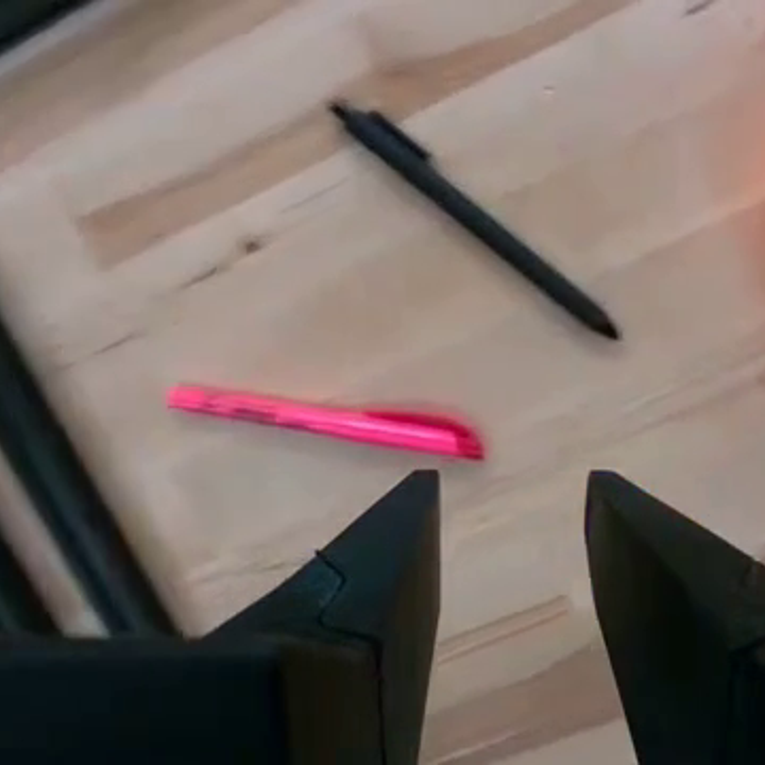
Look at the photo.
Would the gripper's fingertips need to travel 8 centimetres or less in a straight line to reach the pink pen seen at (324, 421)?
no
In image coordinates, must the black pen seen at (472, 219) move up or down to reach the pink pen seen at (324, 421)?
down
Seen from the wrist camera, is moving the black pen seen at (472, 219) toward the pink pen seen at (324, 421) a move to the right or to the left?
left
